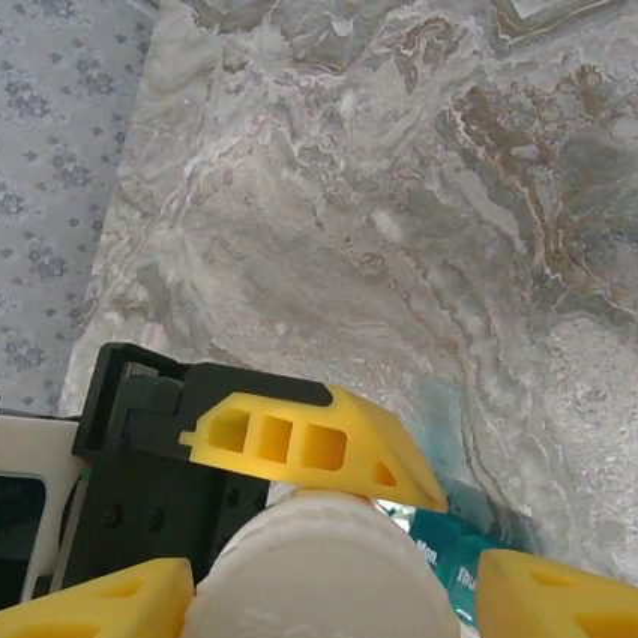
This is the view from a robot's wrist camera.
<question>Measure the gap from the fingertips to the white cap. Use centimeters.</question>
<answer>1.3 cm</answer>
